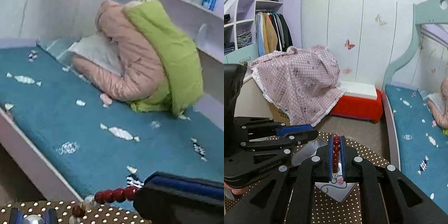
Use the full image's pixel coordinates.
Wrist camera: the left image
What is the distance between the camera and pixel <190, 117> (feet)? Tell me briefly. Somewhere near 5.1 ft.
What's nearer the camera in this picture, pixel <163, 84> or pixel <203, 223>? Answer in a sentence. Pixel <203, 223> is the nearer one.
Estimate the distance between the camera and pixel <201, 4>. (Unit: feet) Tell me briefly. Approximately 4.8 ft.
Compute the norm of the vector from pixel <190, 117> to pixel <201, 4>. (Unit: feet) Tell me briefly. 2.3 ft or so.
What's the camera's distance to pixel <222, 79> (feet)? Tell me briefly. Maybe 5.1 ft.
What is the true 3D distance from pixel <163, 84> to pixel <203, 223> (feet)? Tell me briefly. About 4.0 ft apart.
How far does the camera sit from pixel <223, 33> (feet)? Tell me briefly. Looks like 4.8 ft.
